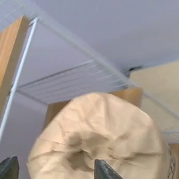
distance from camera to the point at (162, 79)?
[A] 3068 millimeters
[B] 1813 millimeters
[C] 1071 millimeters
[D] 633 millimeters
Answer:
D
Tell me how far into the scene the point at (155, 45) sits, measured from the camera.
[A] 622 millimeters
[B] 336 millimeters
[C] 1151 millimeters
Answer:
A
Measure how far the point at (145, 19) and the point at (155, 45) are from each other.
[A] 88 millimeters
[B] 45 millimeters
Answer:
A
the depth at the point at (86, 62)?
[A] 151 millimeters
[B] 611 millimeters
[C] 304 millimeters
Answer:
C
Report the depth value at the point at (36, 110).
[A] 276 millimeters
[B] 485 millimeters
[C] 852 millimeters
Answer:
B
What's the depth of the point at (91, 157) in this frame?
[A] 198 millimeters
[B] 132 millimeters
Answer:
A
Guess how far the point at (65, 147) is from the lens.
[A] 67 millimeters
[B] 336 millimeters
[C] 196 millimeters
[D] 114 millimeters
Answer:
C
